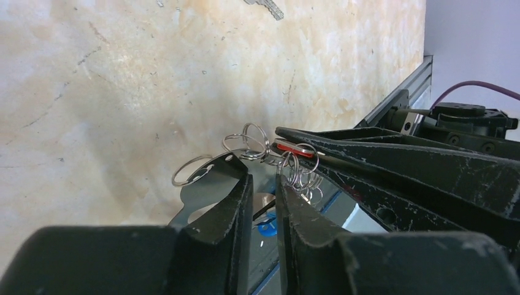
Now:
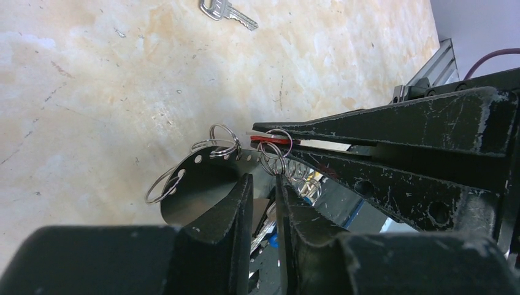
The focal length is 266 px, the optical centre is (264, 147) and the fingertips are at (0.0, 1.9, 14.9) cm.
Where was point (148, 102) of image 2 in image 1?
[175, 79]
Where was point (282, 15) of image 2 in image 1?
[306, 8]
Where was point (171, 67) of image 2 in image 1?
[201, 46]
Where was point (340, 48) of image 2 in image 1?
[346, 50]
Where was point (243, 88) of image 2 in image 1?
[260, 77]
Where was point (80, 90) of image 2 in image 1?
[113, 57]
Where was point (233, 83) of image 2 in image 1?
[253, 71]
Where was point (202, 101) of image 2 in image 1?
[222, 84]
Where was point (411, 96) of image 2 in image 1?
[423, 125]
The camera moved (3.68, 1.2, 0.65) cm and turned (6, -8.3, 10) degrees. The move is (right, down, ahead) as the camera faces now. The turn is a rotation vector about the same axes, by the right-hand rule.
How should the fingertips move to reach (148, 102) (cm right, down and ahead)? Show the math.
Same point in image 1: (175, 79)
Lens distortion: small
Without the rotation = (175, 79) rotated by (-6, 8.3, -10) degrees = (210, 122)
Parallax in x = 210 − 148 = 62 px
Pixels from centre = 210 − 264 = -54 px
Depth = (focal length × move right − pixels from centre × move ahead) ÷ parallax = (266 × 3.68 − (-54) × 0.65) ÷ 62 = (978.88 − (-35.1)) ÷ 62 = 1013.98 ÷ 62 = 16.4 cm
Right of the camera = (x − centre x) × depth ÷ focal length = (148 − 264) × 16.4 ÷ 266 = -7.2 cm
Down from the camera = (y − centre y) × depth ÷ focal length = (102 − 147) × 16.4 ÷ 266 = -2.8 cm
From the fingertips = (right, down, depth) − fingertips = (-7.2, -2.8, 16.4) − (0.0, 1.9, 14.9) = (-7.2, -4.7, 1.5) cm
Is that point where the fingertips would close? no
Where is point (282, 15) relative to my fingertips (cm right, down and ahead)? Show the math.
Same point in image 1: (306, 8)
Lens distortion: small
Without the rotation = (306, 8) rotated by (-6, 8.3, -10) degrees = (321, 30)
Parallax in x = 321 − 282 = 39 px
Pixels from centre = 321 − 264 = 57 px
Depth = (focal length × move right − pixels from centre × move ahead) ÷ parallax = (266 × 3.68 − 57 × 0.65) ÷ 39 = (978.88 − 37.05) ÷ 39 = 941.83 ÷ 39 = 24.1 cm
Right of the camera = (x − centre x) × depth ÷ focal length = (282 − 264) × 24.1 ÷ 266 = 1.6 cm
Down from the camera = (y − centre y) × depth ÷ focal length = (15 − 147) × 24.1 ÷ 266 = -12.0 cm
From the fingertips = (right, down, depth) − fingertips = (1.6, -12.0, 24.1) − (0.0, 1.9, 14.9) = (1.6, -13.9, 9.2) cm
Is that point where the fingertips would close? no
